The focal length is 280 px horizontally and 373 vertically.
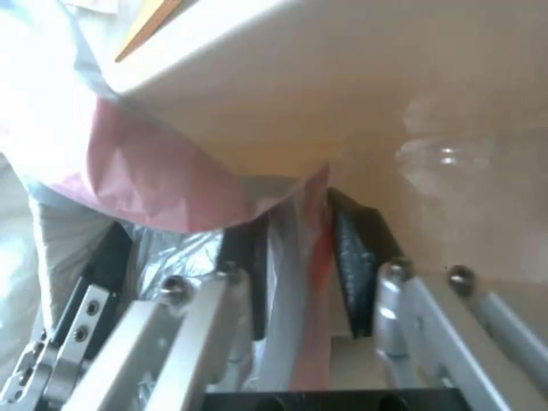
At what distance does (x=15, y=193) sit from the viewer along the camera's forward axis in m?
0.39

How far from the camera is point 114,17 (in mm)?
542

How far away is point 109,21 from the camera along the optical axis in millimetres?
538
